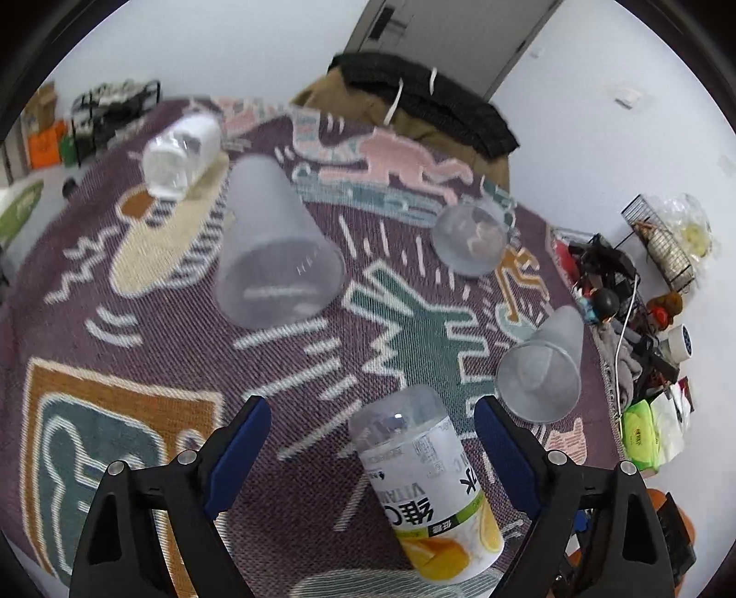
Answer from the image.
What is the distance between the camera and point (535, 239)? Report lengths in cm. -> Approximately 48.2 centimetres.
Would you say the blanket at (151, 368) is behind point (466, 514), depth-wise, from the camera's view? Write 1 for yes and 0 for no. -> 1
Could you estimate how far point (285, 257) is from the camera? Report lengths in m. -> Approximately 0.148 metres.
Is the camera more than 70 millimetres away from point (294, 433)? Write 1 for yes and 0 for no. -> 1
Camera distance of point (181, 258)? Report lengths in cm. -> Approximately 19.2 centimetres.
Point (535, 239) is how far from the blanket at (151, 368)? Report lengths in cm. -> Approximately 61.4 centimetres.
